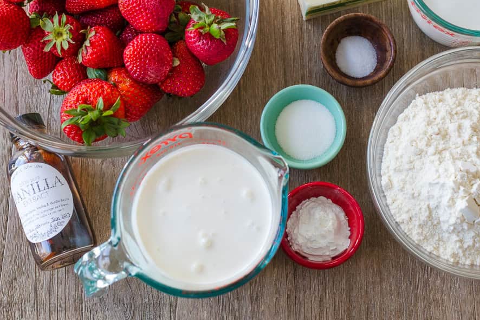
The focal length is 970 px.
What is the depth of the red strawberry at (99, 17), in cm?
80.1
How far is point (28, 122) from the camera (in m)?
0.81
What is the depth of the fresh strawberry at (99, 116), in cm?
77.4
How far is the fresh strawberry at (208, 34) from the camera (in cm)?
78.5
